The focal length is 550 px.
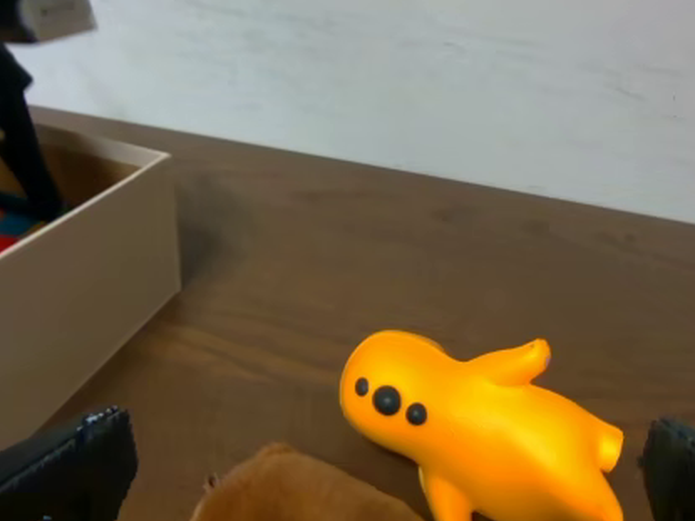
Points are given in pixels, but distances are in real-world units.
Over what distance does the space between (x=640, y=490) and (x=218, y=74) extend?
54.5 cm

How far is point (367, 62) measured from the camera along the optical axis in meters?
0.56

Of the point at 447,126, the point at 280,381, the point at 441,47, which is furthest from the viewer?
the point at 447,126

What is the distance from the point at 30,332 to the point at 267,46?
1.342 ft

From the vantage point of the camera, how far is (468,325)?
15.57 inches

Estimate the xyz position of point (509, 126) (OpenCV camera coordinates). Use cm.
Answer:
(17.3, -14.3, 56.6)

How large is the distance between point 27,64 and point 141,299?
0.45 metres

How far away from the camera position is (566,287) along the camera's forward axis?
0.45 meters

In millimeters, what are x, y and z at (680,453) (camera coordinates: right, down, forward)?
(51, 30, 80)

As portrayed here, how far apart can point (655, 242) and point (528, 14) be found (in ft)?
0.86

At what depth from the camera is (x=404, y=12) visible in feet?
1.73

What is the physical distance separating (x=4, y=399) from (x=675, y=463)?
275 millimetres

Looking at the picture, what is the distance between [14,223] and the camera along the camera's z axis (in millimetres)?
324

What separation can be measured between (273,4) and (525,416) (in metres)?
0.48

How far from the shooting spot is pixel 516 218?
0.55 m

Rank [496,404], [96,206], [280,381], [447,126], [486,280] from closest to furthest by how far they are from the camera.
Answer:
[496,404], [96,206], [280,381], [486,280], [447,126]

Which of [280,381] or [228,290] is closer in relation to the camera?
[280,381]

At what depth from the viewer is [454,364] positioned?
268 millimetres

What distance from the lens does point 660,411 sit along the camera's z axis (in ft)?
1.11

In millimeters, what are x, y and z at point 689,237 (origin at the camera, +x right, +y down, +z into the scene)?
(363, -25, 551)

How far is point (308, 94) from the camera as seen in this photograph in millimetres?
593

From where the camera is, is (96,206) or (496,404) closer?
(496,404)

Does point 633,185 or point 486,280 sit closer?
point 486,280
